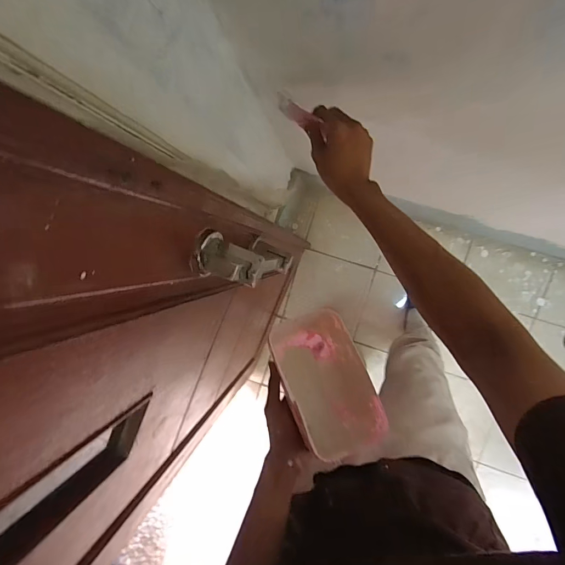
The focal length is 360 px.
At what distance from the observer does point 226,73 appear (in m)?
0.531

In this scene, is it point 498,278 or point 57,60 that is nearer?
point 57,60

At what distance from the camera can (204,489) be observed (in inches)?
68.22

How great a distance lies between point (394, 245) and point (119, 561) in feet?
6.760

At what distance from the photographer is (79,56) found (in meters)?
0.284

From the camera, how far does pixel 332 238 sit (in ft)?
4.592

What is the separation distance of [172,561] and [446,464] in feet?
5.629

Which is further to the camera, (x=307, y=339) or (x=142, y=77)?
(x=307, y=339)

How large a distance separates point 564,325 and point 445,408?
36.80 inches

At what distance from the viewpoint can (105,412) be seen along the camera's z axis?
33.5 centimetres

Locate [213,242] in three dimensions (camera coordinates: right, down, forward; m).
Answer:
(-0.070, -0.040, 0.367)

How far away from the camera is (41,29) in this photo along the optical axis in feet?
0.822

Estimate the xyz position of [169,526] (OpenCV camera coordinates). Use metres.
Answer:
(-0.533, 1.151, 1.707)

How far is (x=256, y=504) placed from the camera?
1.525ft

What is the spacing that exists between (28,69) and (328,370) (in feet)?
1.571

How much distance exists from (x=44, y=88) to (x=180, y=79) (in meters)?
0.195

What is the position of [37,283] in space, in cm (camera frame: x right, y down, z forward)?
(-12.5, 0.1, 18.5)

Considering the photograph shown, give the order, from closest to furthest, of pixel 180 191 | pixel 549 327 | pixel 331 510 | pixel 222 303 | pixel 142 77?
1. pixel 180 191
2. pixel 142 77
3. pixel 331 510
4. pixel 222 303
5. pixel 549 327

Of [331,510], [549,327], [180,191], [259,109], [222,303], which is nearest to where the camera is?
[180,191]

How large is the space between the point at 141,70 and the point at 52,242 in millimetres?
251

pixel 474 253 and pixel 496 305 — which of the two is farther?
pixel 474 253

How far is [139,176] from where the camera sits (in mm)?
207

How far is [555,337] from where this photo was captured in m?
1.309
